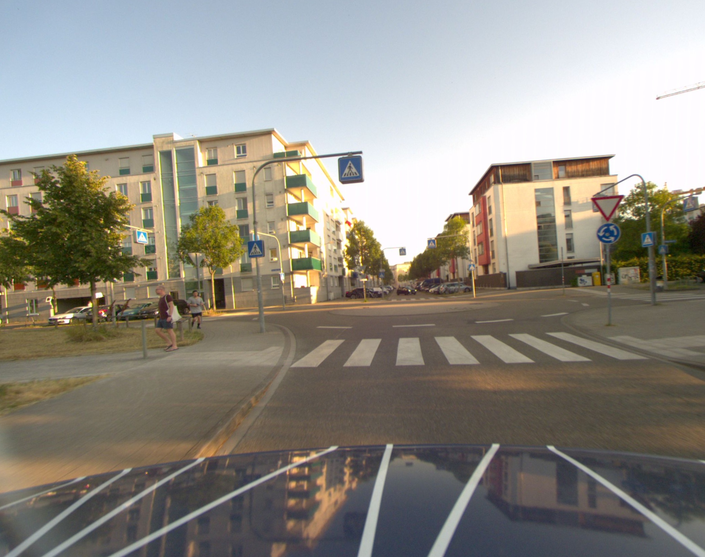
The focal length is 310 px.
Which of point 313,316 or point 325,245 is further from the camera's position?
point 325,245

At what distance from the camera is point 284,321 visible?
54.7 ft

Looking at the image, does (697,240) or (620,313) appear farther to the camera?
(697,240)

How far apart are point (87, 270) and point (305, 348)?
8.51 meters

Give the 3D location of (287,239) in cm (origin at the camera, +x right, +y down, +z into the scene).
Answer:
(-645, -394, 3362)

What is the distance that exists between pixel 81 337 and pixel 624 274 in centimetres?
3696

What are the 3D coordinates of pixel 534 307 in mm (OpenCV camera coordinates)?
(9894, 1584, 15789)

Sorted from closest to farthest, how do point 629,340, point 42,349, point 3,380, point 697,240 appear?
1. point 629,340
2. point 3,380
3. point 42,349
4. point 697,240

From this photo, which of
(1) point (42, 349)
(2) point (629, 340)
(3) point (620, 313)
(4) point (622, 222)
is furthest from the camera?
(4) point (622, 222)

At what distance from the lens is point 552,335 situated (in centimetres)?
835

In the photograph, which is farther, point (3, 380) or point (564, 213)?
point (564, 213)

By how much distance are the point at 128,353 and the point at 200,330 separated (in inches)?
209

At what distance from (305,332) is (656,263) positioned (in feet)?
107

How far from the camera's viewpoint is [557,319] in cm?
1127

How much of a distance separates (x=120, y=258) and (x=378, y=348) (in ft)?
34.3

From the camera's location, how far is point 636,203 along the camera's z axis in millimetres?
22205

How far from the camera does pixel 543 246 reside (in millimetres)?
35882

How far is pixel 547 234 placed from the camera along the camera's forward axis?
36.9m

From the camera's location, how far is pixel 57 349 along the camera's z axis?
39.8ft

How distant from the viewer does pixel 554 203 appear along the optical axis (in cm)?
3490

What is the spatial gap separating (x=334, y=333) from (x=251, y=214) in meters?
26.7

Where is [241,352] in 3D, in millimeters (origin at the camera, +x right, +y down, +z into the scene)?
(-2876, 1984, 8739)

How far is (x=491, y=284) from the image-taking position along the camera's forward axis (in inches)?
1520
